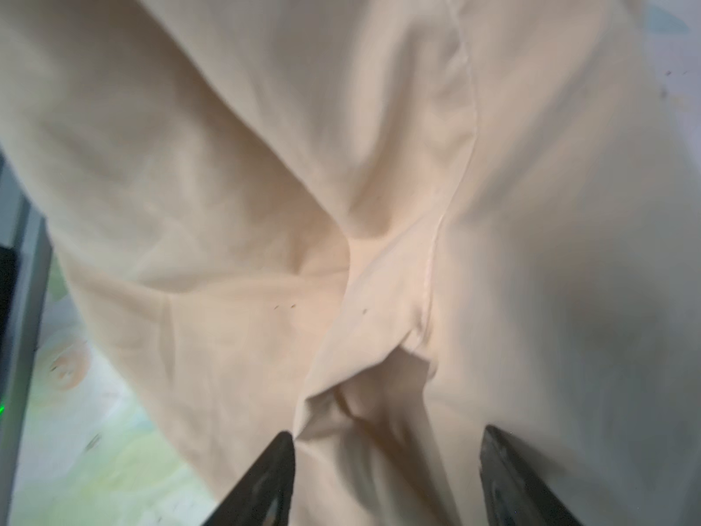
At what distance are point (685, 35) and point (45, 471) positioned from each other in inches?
20.21

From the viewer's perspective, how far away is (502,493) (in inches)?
2.89

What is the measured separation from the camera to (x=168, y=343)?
181 mm

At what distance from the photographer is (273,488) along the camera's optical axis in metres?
0.083

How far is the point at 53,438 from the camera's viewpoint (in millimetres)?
177

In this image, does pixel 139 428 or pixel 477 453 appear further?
pixel 139 428

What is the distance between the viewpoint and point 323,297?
164 millimetres

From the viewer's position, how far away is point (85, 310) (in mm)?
198

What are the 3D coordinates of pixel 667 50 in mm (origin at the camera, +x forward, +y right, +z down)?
(215, 252, -159)

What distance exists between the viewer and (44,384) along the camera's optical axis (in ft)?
0.624

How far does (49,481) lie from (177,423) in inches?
2.73

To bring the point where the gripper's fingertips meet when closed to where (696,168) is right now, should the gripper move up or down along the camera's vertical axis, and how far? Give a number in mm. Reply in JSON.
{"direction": "up", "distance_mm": 111}

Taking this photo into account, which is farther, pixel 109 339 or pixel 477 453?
pixel 109 339

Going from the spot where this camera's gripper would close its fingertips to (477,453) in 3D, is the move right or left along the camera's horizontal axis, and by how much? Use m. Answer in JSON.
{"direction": "right", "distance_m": 0.038}

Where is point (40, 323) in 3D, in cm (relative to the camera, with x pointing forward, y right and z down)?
(20.6, -19.2, 3.6)

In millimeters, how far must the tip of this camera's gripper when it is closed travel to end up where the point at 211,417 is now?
110

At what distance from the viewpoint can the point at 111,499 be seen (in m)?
0.160

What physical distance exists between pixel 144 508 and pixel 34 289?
14.7 centimetres

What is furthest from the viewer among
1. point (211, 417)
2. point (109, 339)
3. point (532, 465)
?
point (109, 339)

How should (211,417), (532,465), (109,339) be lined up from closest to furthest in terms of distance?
(532,465) → (211,417) → (109,339)

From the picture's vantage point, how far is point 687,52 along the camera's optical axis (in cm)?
21.1

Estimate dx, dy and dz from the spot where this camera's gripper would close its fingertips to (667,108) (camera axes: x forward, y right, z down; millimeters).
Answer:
(102, 220, -159)

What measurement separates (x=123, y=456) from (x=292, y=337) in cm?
10.5

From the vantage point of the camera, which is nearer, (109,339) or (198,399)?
(198,399)

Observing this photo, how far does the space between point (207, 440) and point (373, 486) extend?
8.9cm

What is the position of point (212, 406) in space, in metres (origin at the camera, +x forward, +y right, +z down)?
(0.164, -0.072, 0.071)

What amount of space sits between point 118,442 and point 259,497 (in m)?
0.144
